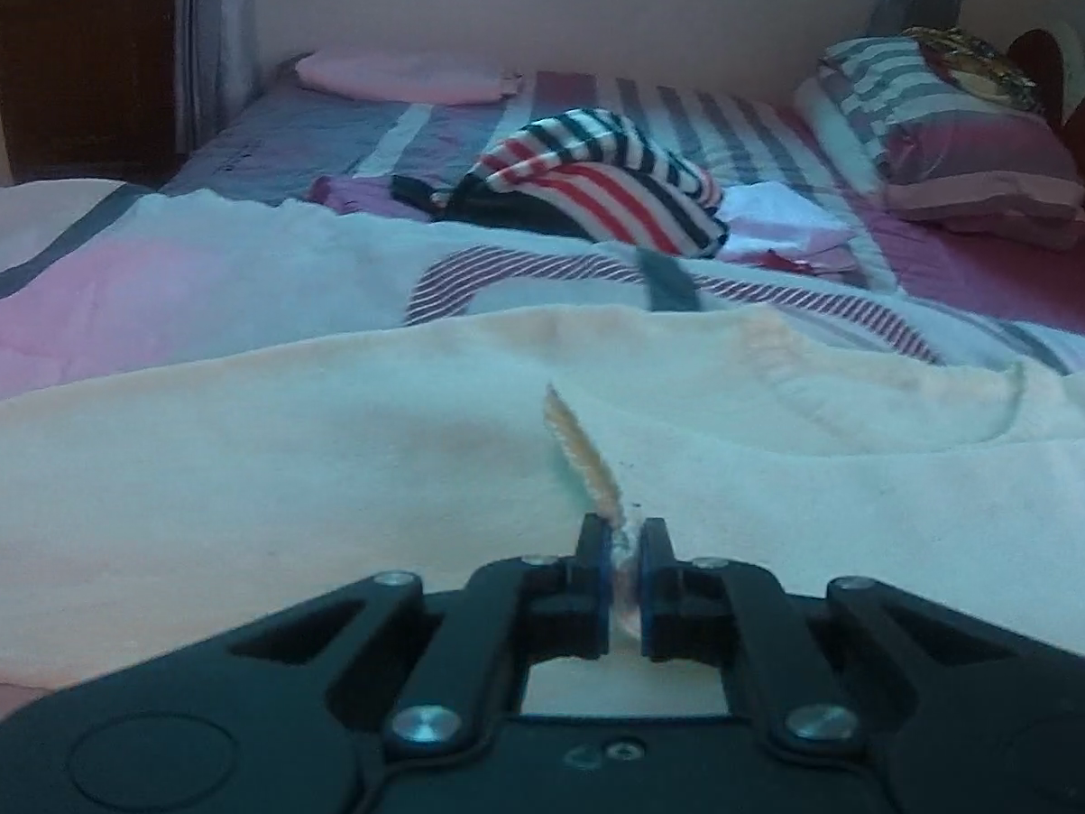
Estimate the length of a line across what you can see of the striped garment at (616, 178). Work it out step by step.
True span ≈ 30.7 cm
Endpoints: (481, 156), (720, 196)
Apparent span = √((720 − 481)² + (196 − 156)²) = 242 px
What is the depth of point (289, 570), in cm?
17.0
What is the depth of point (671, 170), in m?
0.757
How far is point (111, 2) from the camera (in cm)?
120.1
